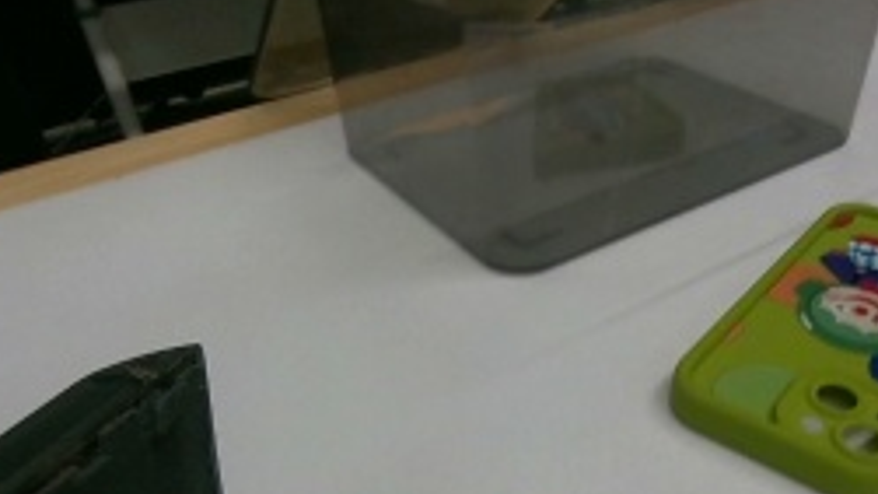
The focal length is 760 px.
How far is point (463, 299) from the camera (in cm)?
29.8
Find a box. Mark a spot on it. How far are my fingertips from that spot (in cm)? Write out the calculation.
Where the fingertips would meet: at (586, 402), depth ≈ 11.4 cm
Box: at (585, 75), depth ≈ 27.0 cm
Forward = object depth − fingertip depth = 27.0 − 11.4 = 15.6 cm
Right of the fingertips ≈ 1.3 cm
Down from the fingertips ≈ -10.6 cm
Total distance = √(forward² + right² + down²) = √(15.6² + 1.3² + (-10.6)²) = 18.9 cm
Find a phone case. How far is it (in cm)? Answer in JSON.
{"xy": [823, 373], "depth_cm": 24.4}
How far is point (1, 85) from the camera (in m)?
1.37
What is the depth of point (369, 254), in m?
0.33
